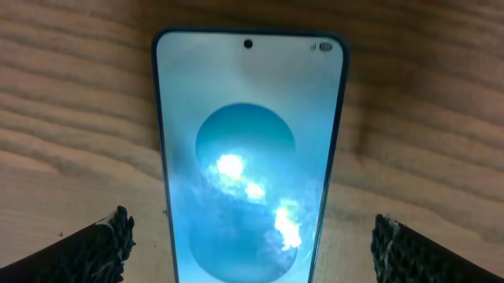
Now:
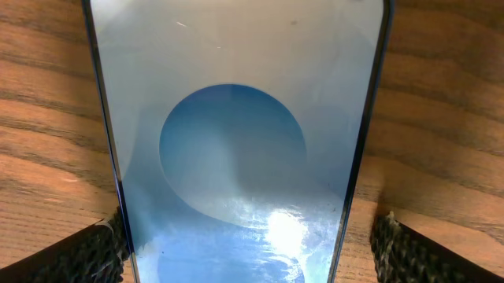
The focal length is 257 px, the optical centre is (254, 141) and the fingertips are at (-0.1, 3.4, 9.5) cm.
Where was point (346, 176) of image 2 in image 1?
[326, 167]
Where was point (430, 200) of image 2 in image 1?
[390, 186]
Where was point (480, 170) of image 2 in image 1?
[423, 163]
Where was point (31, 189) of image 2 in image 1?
[99, 175]
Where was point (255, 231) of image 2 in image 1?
[261, 207]
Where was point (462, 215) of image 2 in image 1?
[414, 197]
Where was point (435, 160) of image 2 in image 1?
[390, 155]
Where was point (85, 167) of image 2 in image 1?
[140, 160]
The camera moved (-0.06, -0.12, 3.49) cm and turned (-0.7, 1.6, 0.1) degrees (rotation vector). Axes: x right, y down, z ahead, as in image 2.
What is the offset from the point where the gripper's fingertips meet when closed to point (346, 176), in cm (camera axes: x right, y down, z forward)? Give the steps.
Match in image 1: (326, 167)
Lens distortion: small
With the camera's turn undone = (326, 167) rotated by (0.7, -1.6, -0.1) degrees = (318, 164)
Shift in x = 318 − 346 = -28 px
Pixels from centre = 318 − 254 = 64 px
Depth = (focal length × move right − pixels from centre × move ahead) / shift = (257 × (-0.06) − 64 × 3.49) / (-28) = (-15.42 − 223.36) / (-28) = -238.78 / (-28) = 8.5 cm
Right of the camera = (x − centre x) × depth / focal length = (346 − 254) × 8.5 / 257 = 3.0 cm
Down from the camera = (y − centre y) × depth / focal length = (176 − 141) × 8.5 / 257 = 1.2 cm
From the fingertips = (right, down, depth) − fingertips = (3.0, 1.2, 8.5) − (-0.1, 3.4, 9.5) = (3.1, -2.2, -1.0) cm
Between the fingers? no
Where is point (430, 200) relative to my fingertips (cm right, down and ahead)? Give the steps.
Match in image 1: (390, 186)
Lens distortion: small
With the camera's turn undone = (390, 186) rotated by (0.7, -1.6, -0.1) degrees = (381, 182)
Shift in x = 381 − 430 = -49 px
Pixels from centre = 381 − 254 = 127 px
Depth = (focal length × move right − pixels from centre × move ahead) / shift = (257 × (-0.06) − 127 × 3.49) / (-49) = (-15.42 − 443.23) / (-49) = -458.65 / (-49) = 9.4 cm
Right of the camera = (x − centre x) × depth / focal length = (430 − 254) × 9.4 / 257 = 6.4 cm
Down from the camera = (y − centre y) × depth / focal length = (200 − 141) × 9.4 / 257 = 2.2 cm
From the fingertips = (right, down, depth) − fingertips = (6.4, 2.2, 9.4) − (-0.1, 3.4, 9.5) = (6.5, -1.2, -0.1) cm
Between the fingers? no
